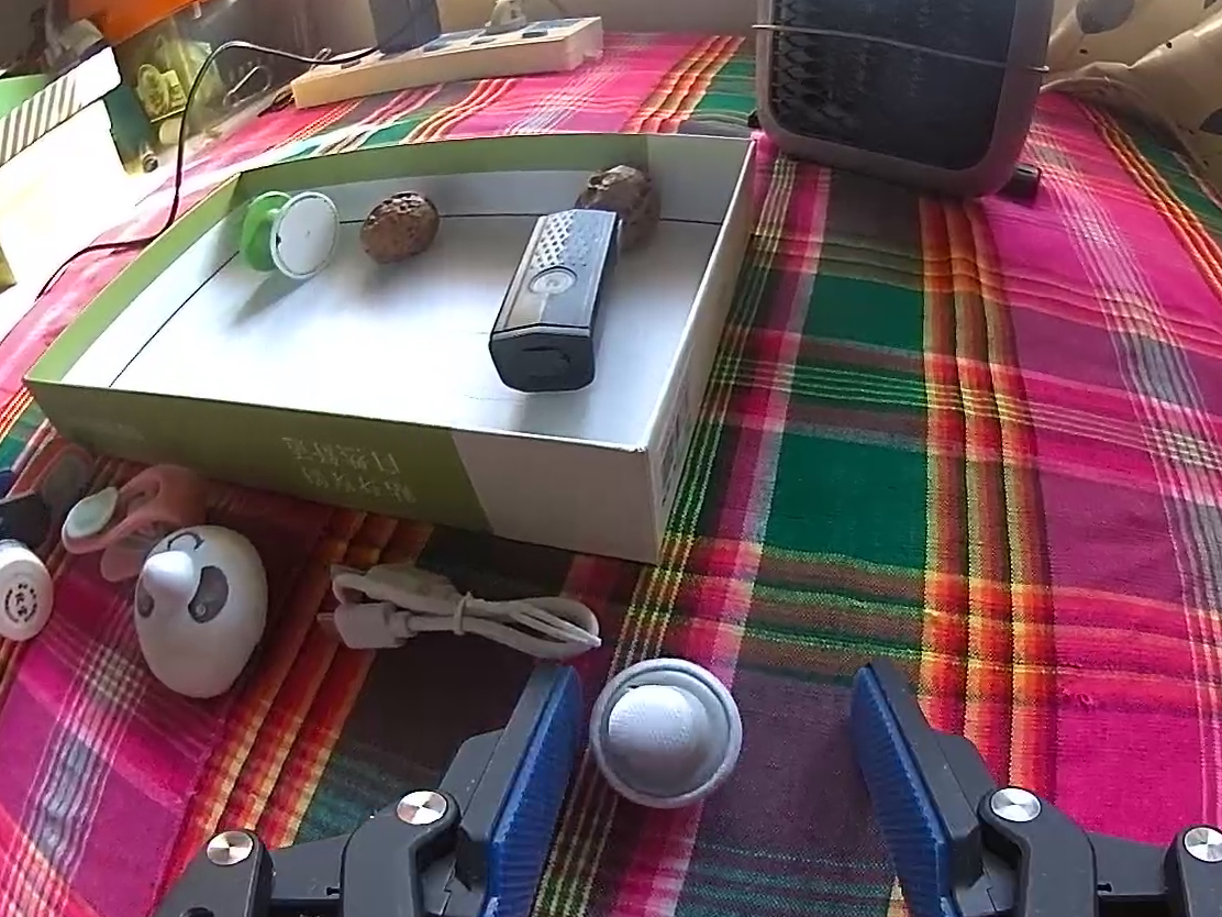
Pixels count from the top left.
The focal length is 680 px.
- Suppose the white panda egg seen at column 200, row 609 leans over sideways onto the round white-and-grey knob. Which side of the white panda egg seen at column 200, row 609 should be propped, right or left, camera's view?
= right
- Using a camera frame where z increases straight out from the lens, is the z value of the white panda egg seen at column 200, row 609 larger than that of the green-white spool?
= no
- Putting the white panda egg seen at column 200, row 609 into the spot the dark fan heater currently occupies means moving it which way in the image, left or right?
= right
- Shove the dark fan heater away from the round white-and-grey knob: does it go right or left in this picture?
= right
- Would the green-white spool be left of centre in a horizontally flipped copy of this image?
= no
